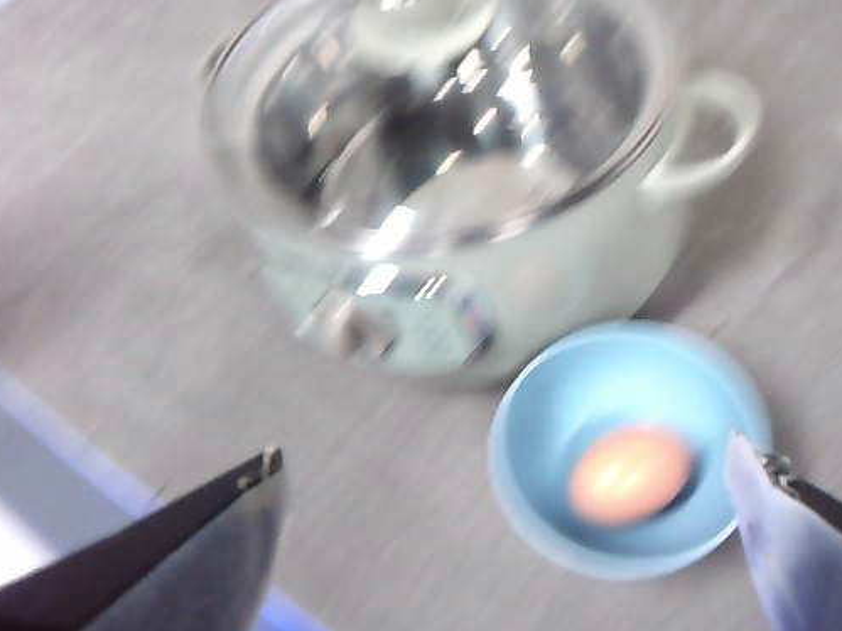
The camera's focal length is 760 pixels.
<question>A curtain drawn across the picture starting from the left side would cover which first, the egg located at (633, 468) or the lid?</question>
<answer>the lid</answer>
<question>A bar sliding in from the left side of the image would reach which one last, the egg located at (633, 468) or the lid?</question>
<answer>the egg</answer>
